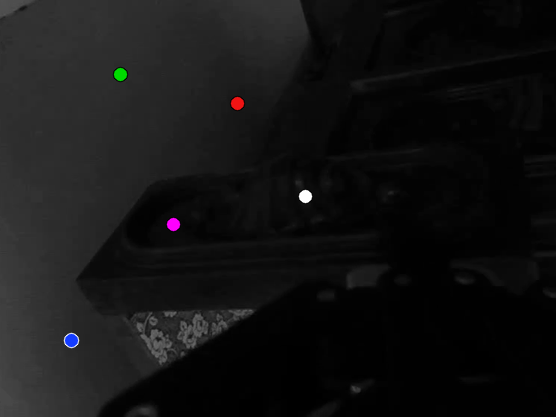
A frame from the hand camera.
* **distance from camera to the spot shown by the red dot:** 80.3 cm
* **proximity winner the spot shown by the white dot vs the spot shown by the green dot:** The spot shown by the white dot
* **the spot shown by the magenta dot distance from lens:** 23.9 cm
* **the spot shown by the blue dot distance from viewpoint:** 48.0 cm
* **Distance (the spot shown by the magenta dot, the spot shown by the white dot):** 6.5 cm
